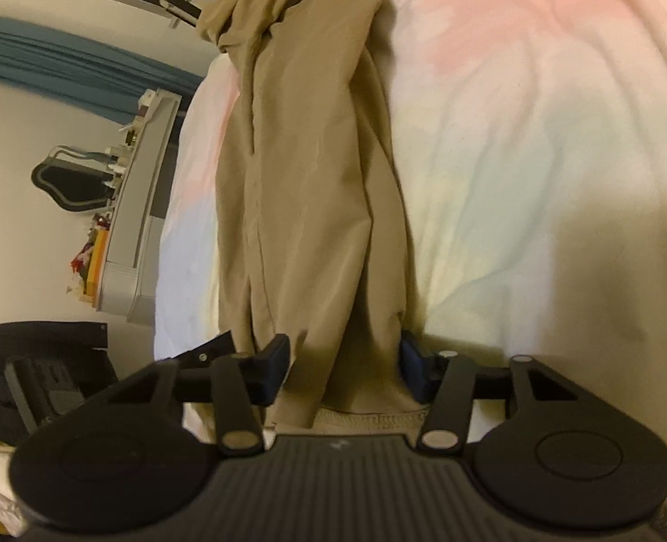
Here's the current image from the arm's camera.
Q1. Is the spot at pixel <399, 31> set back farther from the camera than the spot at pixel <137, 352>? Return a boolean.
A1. False

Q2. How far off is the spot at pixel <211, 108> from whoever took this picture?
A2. Roughly 562 millimeters.

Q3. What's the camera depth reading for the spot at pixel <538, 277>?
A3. Approximately 119 millimeters.

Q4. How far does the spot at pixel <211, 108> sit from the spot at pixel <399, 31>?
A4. Roughly 468 millimeters in a straight line.

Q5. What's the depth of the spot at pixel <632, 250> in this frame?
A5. It's about 89 millimeters away.

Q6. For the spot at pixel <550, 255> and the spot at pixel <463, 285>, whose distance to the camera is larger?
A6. The spot at pixel <463, 285>, it's more distant.

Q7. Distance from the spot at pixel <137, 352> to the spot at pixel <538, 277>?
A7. They're about 1708 millimeters apart.

